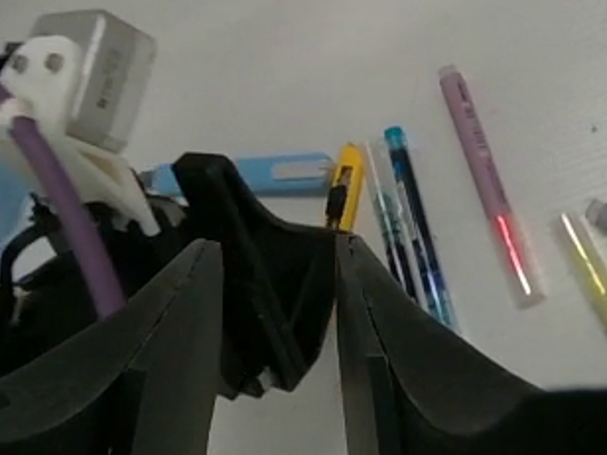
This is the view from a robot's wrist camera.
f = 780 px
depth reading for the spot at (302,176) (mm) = 404
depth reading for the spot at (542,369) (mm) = 334
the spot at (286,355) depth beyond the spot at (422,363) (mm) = 219
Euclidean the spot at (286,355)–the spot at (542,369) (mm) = 112
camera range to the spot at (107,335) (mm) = 98
